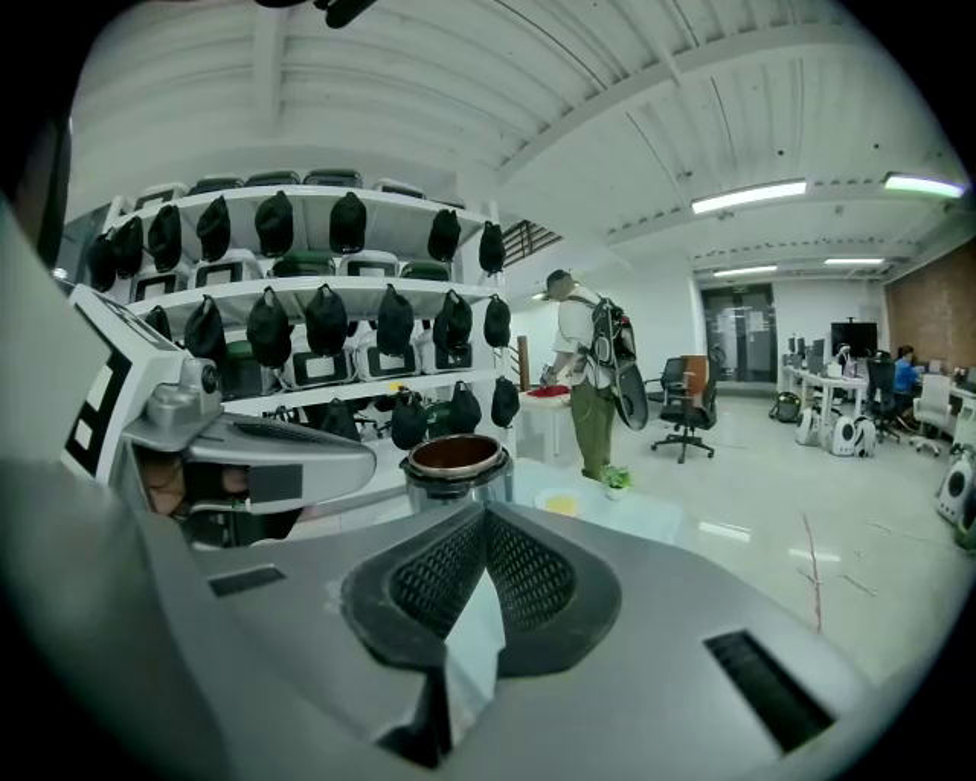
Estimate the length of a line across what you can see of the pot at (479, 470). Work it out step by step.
Physical size: about 22.3 cm
Edges: (406, 476), (510, 464)
Apparent size = sqrt((510 - 406)^2 + (476 - 464)^2) = 105 px
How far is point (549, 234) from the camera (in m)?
3.813
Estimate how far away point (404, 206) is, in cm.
88.4
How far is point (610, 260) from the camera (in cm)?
371.3
